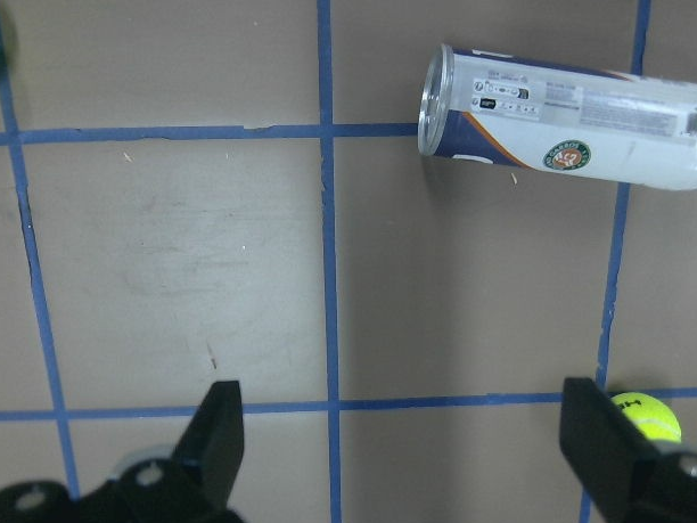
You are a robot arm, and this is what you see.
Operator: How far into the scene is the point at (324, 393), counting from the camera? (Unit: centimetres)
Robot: about 46.8 cm
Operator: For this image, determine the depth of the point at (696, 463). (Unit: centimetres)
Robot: about 9.7 cm
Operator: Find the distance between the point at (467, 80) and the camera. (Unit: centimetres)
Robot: about 33.8 cm
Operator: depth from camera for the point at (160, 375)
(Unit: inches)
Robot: about 18.1 in
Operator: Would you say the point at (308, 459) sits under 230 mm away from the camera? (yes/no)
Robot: no
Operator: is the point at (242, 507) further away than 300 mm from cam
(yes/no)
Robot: yes
